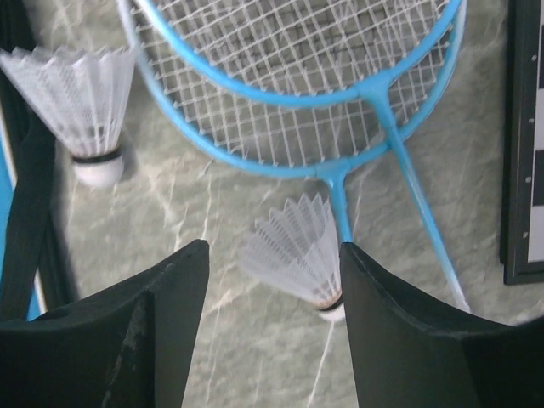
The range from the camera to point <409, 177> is 22 centimeters.
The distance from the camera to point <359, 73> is 23 centimeters.
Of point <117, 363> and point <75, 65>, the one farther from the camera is point <75, 65>.
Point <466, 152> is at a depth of 24 centimeters.
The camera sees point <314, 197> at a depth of 24 centimeters.
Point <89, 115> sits 19 centimeters from the camera.
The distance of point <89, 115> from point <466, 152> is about 22 centimeters.
